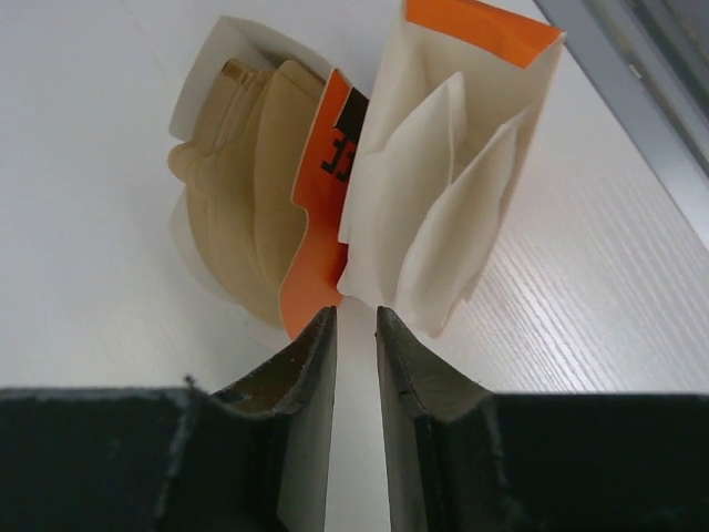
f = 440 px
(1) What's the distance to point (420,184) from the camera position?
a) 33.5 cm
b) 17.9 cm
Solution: b) 17.9 cm
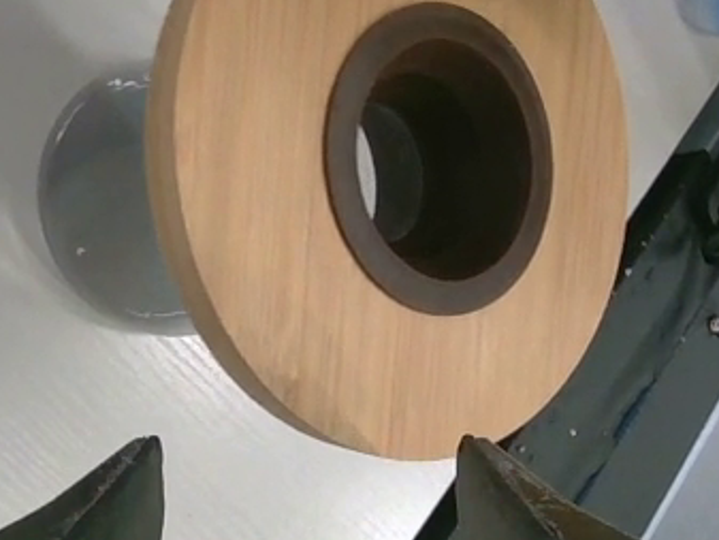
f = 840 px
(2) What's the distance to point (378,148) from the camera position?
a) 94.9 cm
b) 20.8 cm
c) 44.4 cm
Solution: b) 20.8 cm
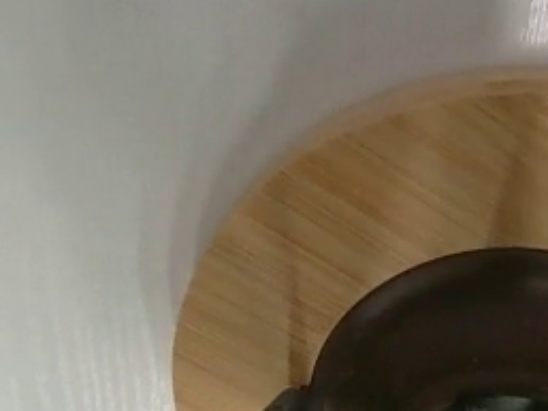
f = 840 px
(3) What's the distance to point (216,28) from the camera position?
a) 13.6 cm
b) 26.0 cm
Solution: a) 13.6 cm
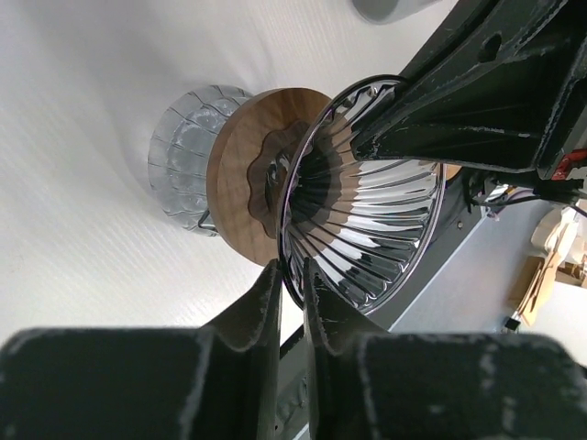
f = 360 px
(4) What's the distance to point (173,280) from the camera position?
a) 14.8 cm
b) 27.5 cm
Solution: b) 27.5 cm
